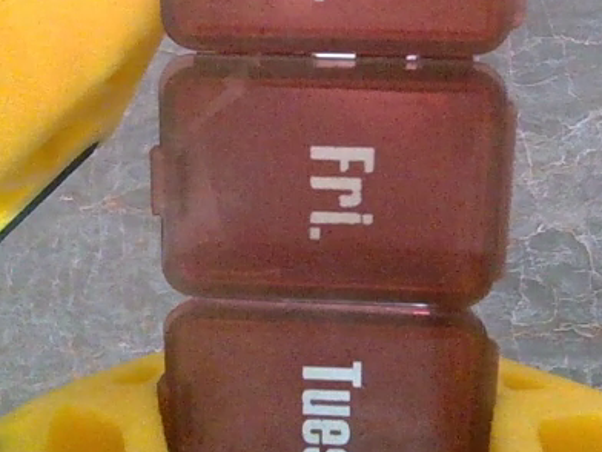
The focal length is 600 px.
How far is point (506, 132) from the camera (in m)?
0.07
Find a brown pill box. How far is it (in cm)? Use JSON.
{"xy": [329, 414], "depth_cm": 7.1}
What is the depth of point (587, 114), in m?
0.23
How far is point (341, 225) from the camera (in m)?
0.07
